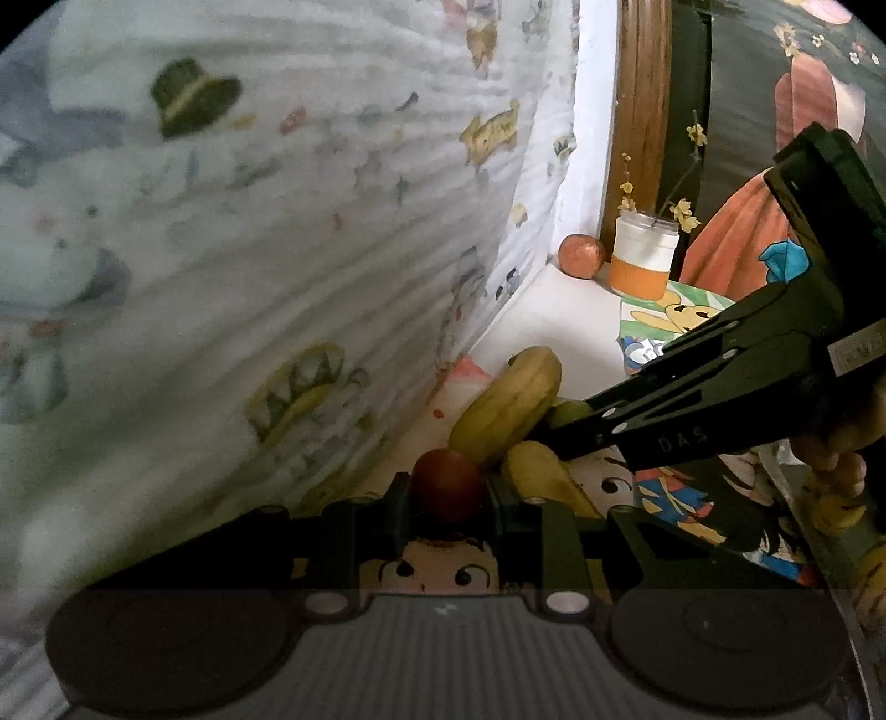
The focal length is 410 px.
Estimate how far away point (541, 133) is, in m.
0.27
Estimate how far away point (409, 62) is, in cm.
8.9
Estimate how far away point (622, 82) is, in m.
0.42
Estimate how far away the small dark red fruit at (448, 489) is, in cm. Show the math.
True size ≈ 3.3 cm
Edge pixels: (440, 449), (455, 523)
Size in the image = √((455 − 440)² + (523 − 449)²) = 76 px
Distance from the camera = focal length × true size ÷ size in the image = 410 × 3.3 ÷ 76 = 17.8 cm
